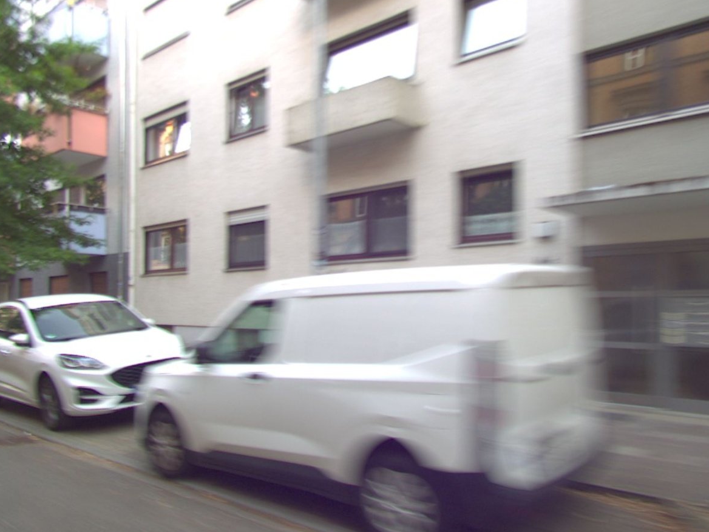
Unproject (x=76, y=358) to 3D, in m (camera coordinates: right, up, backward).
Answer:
(-3.37, -1.09, -7.40)

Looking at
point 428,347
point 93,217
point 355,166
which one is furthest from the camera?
point 93,217

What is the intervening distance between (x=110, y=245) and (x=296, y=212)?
7.72 m

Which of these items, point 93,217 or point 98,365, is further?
point 93,217

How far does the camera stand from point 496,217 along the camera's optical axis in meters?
9.04

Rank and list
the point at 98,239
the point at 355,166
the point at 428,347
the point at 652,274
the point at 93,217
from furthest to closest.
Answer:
the point at 93,217
the point at 98,239
the point at 355,166
the point at 652,274
the point at 428,347

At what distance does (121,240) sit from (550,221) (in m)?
12.1

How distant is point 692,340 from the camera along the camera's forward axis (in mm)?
6947

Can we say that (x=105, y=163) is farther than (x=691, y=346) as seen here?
Yes

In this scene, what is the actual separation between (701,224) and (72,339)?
784 cm

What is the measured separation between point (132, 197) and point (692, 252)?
1339cm

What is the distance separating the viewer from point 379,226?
34.6 ft

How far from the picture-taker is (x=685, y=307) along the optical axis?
690cm

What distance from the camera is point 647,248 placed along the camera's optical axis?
24.2 ft

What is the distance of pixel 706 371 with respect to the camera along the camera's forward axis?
6.85m

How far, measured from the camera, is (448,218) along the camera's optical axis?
30.6ft

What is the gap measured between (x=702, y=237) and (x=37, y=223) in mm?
13367

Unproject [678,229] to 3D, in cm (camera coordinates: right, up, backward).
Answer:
(386, 41, -712)

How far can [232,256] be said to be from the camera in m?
13.3

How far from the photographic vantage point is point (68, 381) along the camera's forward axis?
731 centimetres

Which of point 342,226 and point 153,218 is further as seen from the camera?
point 153,218

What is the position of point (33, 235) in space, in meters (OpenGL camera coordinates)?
(-7.11, 0.65, -13.70)

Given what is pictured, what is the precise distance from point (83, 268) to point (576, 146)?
14965 mm
